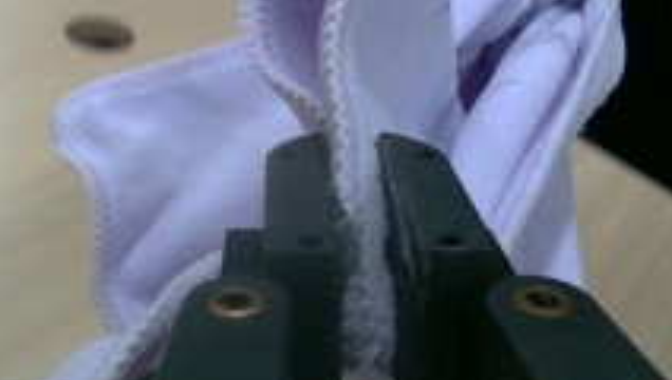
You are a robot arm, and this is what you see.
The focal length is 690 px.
Looking at this photo, what's the depth of pixel (248,289)? A rough figure will do. Tell me briefly.

Pixel (248,289) sits about 0.07 m away.

depth check: pixel (442,251) beyond pixel (52,216)? (yes/no)

no

For this image, is pixel (645,159) less than 0.9 m away from the camera? (yes/no)

no

does pixel (670,254) exceed 0.71 m in distance from the camera
(yes/no)

no

Could you tell me how far apart pixel (23,140) and pixel (385,220) really are? A rough figure will do. Tell me briefly.

It's about 0.34 m.

